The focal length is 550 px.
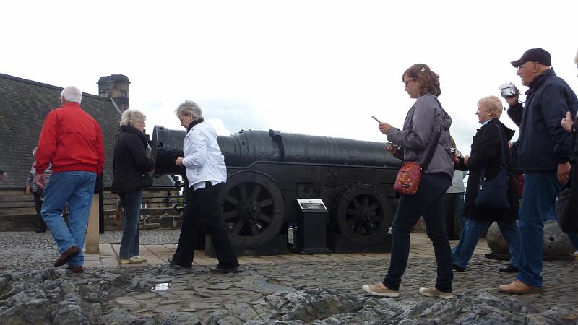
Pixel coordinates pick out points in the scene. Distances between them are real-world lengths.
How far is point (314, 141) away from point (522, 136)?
13.3 ft

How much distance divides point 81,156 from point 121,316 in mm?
2321

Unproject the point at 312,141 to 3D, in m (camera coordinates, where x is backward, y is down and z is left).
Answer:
(-8.11, -0.30, -0.35)

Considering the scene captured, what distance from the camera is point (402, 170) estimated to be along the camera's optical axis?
405cm

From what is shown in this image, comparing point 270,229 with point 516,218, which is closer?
point 516,218

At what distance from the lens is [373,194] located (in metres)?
8.16

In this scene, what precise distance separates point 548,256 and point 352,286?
3199mm

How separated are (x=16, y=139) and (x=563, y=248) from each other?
1906cm

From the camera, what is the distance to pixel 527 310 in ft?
10.6

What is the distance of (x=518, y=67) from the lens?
173 inches

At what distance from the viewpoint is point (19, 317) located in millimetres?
3332

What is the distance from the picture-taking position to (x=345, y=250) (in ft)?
25.7

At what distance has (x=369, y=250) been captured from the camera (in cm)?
802

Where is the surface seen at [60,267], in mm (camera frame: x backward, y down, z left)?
(-5516, 1057, 2299)

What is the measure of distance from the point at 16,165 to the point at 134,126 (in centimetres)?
1431

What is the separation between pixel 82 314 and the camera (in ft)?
11.1

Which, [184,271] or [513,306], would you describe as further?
[184,271]

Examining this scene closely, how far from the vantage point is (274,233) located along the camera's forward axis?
24.1ft

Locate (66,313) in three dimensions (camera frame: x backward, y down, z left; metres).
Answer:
(-3.36, 0.93, 1.37)

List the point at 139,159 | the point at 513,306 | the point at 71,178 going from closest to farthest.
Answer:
the point at 513,306 → the point at 71,178 → the point at 139,159

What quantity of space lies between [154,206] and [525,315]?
19774 mm

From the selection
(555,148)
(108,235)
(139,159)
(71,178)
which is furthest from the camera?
(108,235)
